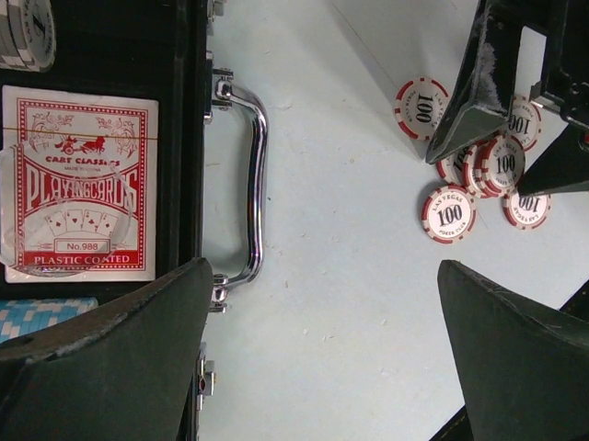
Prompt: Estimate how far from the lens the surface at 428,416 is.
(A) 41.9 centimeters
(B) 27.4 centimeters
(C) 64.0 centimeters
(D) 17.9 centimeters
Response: (B) 27.4 centimeters

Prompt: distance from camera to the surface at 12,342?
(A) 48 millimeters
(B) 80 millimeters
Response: (B) 80 millimeters

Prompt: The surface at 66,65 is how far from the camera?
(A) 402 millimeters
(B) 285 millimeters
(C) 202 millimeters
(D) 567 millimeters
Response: (C) 202 millimeters

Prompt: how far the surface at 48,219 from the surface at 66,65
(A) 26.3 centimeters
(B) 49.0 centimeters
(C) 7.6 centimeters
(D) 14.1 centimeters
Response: (C) 7.6 centimeters

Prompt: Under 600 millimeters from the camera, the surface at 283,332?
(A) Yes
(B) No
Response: (A) Yes

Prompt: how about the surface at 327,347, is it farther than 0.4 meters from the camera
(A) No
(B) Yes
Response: (A) No

